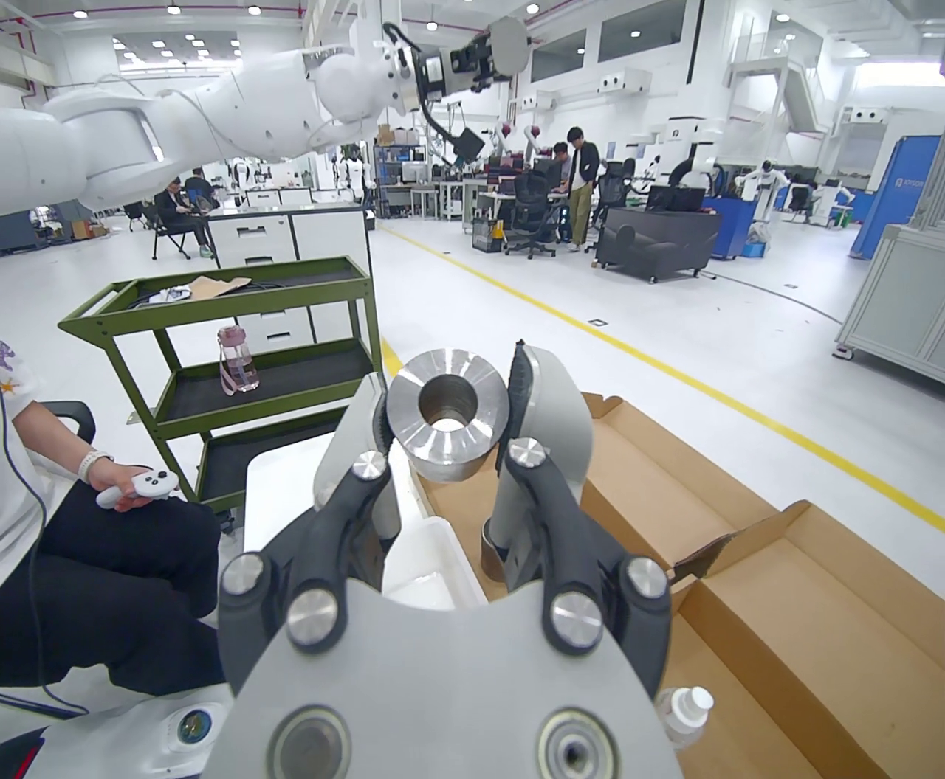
[request] Give me the depth of the white cap.
[reply] 0.223m or so.
[request] Is the white cap small enough across to fit a 0.01m opening?
[reply] no
